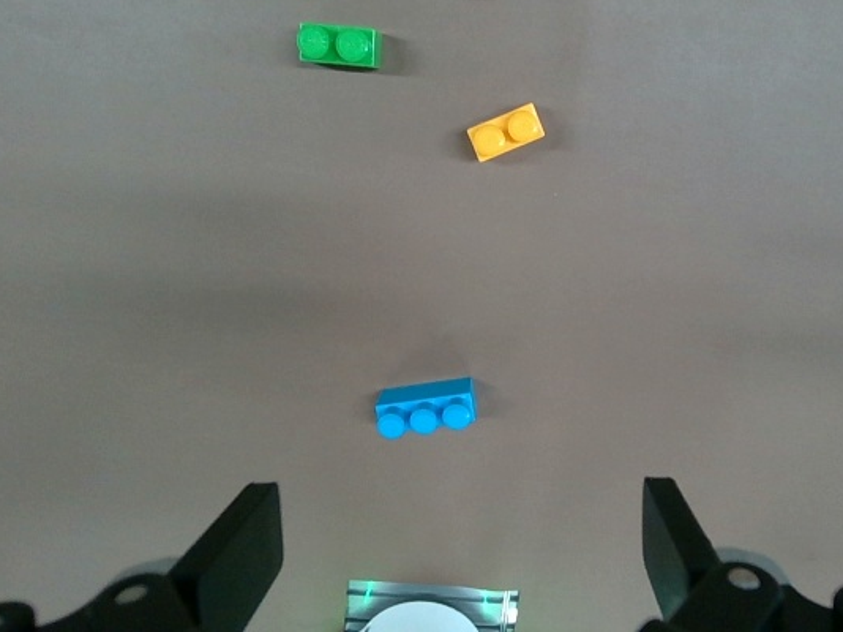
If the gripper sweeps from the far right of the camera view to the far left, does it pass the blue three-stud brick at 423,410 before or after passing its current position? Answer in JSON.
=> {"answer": "after"}
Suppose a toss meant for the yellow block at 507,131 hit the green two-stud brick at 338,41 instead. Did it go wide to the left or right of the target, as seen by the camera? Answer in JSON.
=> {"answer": "left"}
